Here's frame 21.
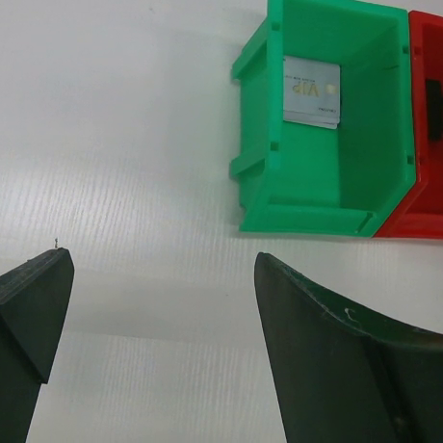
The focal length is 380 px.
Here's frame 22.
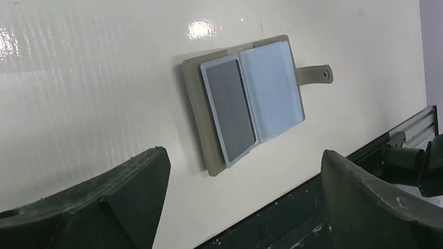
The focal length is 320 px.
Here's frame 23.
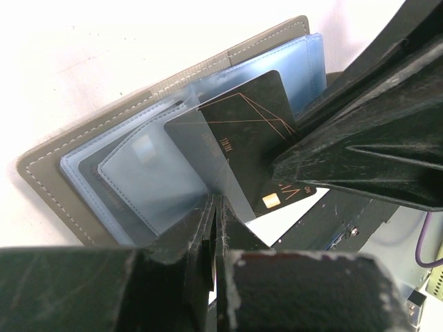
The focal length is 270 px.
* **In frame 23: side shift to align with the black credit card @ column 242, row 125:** 13 millimeters to the right
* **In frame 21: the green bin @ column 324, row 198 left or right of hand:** right
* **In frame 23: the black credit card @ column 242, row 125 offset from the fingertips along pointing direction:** 13 millimeters
